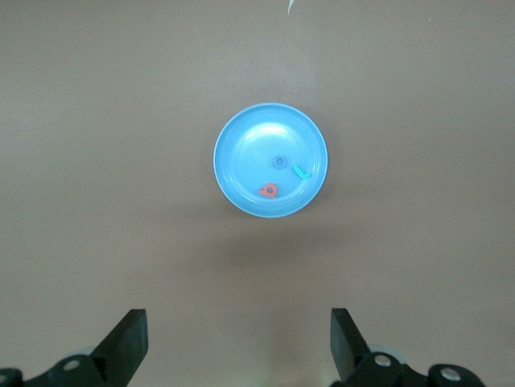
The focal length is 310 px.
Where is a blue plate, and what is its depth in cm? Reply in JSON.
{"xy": [270, 151], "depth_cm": 55.2}
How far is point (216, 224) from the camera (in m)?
0.59
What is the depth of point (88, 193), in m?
0.58
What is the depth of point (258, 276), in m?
0.61
